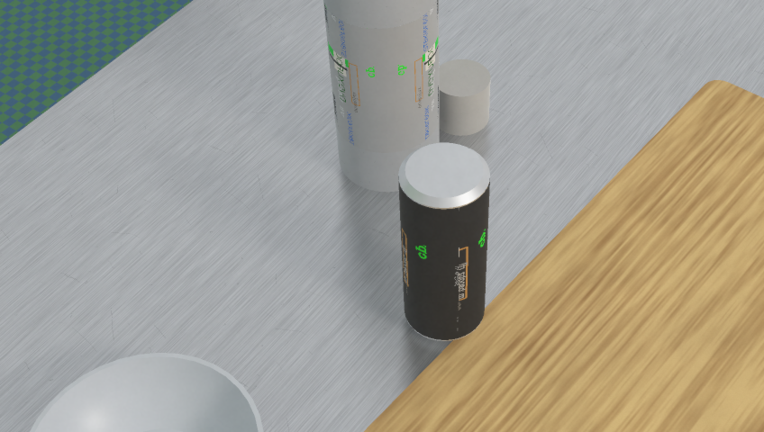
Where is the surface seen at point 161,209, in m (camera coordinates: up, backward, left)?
(0.005, -0.819, 0.161)

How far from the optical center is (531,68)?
2.981 feet

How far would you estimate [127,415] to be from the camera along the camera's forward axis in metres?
0.686

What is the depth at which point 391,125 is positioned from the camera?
30.44 inches

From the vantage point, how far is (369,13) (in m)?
0.703

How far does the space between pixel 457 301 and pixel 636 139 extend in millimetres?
239

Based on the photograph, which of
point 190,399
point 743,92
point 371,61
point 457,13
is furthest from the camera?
point 457,13

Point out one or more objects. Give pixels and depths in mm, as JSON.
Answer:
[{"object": "can", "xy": [444, 239], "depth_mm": 650}]

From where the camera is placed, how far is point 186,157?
0.855 metres

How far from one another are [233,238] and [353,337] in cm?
12.4

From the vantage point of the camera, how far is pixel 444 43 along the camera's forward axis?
93.5cm

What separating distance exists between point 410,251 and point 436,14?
167mm

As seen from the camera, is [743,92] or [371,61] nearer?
[371,61]

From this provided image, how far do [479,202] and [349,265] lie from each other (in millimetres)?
162

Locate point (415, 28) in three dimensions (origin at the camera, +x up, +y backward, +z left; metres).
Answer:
(0.121, -0.720, -0.022)

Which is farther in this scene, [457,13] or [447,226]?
[457,13]

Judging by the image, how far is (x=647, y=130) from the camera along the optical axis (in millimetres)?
854

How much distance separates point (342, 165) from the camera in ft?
2.728
